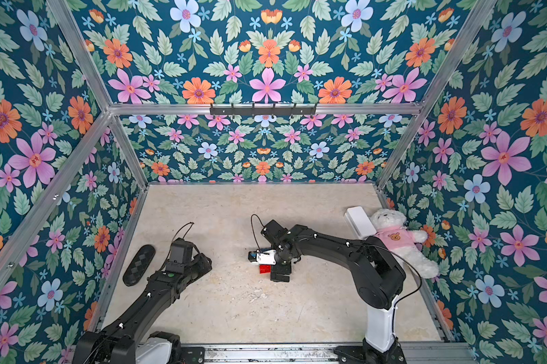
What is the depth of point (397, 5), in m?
0.71
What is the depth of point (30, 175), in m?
0.64
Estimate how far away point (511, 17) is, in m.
0.65
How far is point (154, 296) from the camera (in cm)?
55.5
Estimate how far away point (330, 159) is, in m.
1.16
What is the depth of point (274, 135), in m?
1.06
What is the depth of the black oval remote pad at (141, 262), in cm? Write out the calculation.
Edge pixels: (130, 279), (152, 245)
Physical size ~ 14.3 cm
Apparent size = sqrt((152 - 130)**2 + (279 - 245)**2) = 40 px
Focal length ~ 250 px
Distance = focal length * physical size / apparent size = 250 * 14.3 / 40 = 89.4 cm
